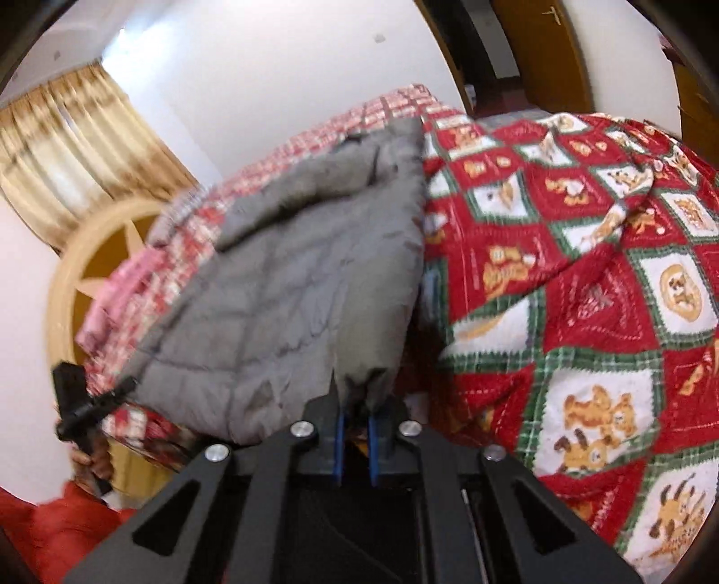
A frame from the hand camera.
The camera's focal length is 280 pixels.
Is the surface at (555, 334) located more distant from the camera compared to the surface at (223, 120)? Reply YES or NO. NO
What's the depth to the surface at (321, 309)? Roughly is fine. 219 mm
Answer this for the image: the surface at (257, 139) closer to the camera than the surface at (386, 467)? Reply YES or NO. NO
